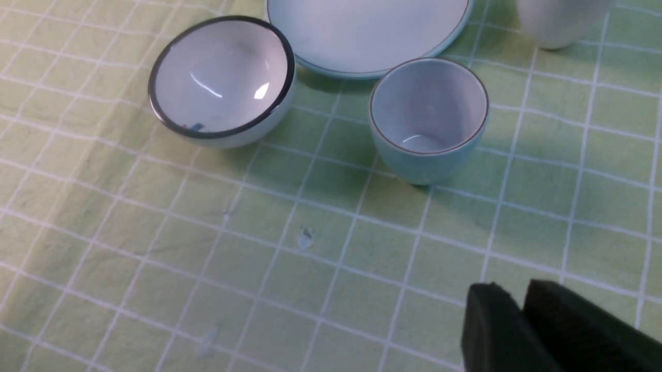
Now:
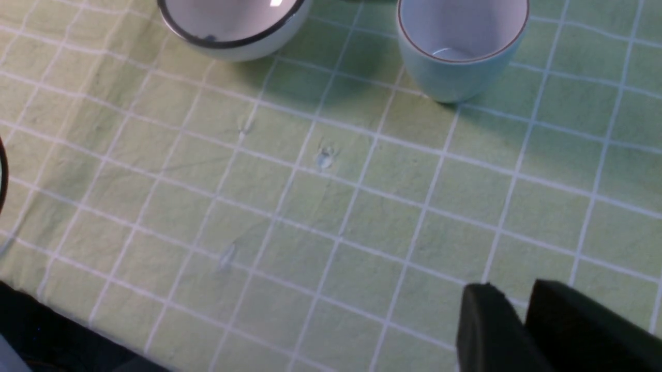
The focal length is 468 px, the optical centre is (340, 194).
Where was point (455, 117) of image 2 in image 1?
[428, 198]
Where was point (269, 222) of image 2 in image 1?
[251, 303]
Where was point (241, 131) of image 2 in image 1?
[226, 213]
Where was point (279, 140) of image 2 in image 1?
[262, 221]
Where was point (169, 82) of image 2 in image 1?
[157, 166]
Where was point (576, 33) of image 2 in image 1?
[536, 120]
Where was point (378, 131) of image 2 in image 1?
[357, 212]
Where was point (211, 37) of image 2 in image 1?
[199, 125]
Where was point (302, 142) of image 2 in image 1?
[284, 223]
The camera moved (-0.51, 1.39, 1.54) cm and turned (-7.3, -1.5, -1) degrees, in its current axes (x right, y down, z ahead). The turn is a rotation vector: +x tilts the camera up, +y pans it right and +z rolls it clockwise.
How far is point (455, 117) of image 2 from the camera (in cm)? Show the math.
Match in image 1: (428, 198)
Lens distortion: small
Corrected for the turn = (428, 198) rotated by (7.3, 1.5, 1) degrees = (442, 140)
Parallax in y = 140 - 117 = 23 px
Pixels from centre = 140 - 194 = -54 px
Depth = (focal length · move down - pixels from centre · move ahead) / parallax = (468 · 1.39 - (-54) · 1.54) / 23 = (650.52 - (-83.16)) / 23 = 733.68 / 23 = 31.9 cm
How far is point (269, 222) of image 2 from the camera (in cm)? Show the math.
Match in image 1: (251, 303)
Lens distortion: small
Corrected for the turn = (251, 303) rotated by (7.3, 1.5, 1) degrees = (264, 240)
Parallax in y = 240 - 222 = 18 px
Pixels from centre = 240 - 194 = 46 px
Depth = (focal length · move down - pixels from centre · move ahead) / parallax = (468 · 1.39 - 46 · 1.54) / 18 = (650.52 - 70.84) / 18 = 579.68 / 18 = 32.2 cm
